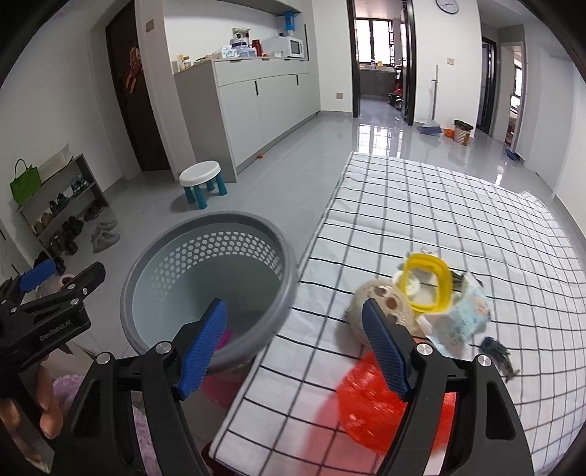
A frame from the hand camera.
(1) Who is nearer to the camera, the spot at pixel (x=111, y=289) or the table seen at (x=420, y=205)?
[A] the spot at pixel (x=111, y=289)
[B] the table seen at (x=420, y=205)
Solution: [B] the table seen at (x=420, y=205)
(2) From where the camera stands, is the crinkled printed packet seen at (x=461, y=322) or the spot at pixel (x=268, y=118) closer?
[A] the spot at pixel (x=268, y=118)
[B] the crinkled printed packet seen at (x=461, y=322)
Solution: [B] the crinkled printed packet seen at (x=461, y=322)
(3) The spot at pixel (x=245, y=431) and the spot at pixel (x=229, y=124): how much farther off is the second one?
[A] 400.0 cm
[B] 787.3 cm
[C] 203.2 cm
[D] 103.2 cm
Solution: [D] 103.2 cm
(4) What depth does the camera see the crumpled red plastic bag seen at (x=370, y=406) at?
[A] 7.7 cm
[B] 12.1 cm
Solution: [B] 12.1 cm
